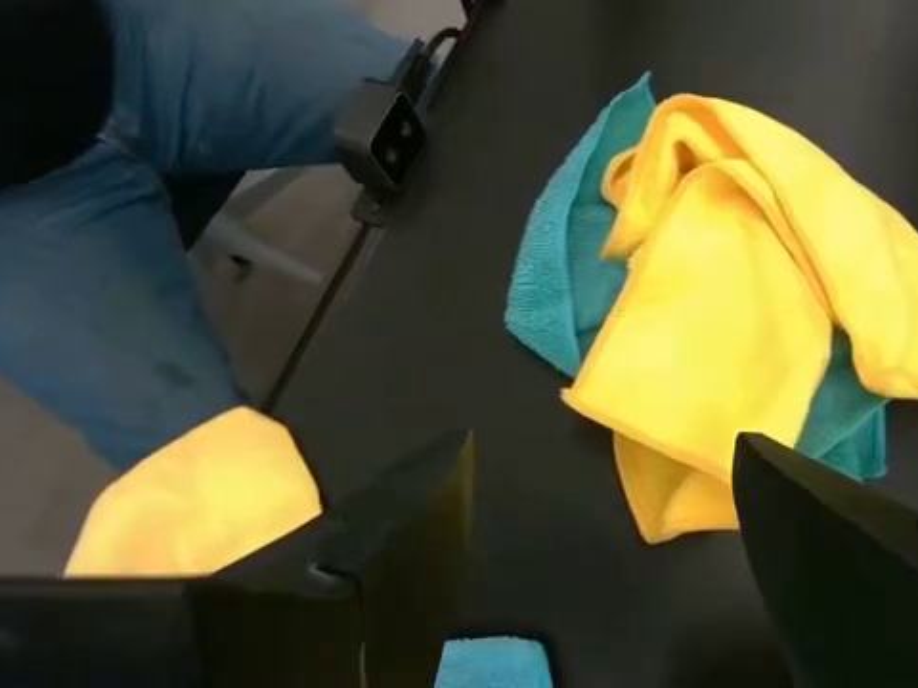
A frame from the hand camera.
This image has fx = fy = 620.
Q1. Tell me the sideways offset of the yellow towel at pixel (771,255) relative to the end effector.
(A) 87 mm to the left
(B) 87 mm to the right
A1. (B) 87 mm to the right

Q2. Homework: in the wrist camera image, how far above or below the gripper axis is the blue towel at pixel (492,662)?
(A) 169 mm up
(B) 169 mm down
A2. (B) 169 mm down

Q3. Left of the end effector or right of it, where's the blue towel at pixel (492,662)?
(A) right
(B) left
A3. (B) left

Q4. Distance from the end of the fingers to the turquoise towel at pixel (568,283), please.
(A) 218 mm
(B) 100 mm
(C) 474 mm
(D) 1033 mm
A4. (A) 218 mm

Q5. Estimate the distance between the camera and the blue towel at pixel (492,662).
(A) 495 mm
(B) 272 mm
A5. (B) 272 mm

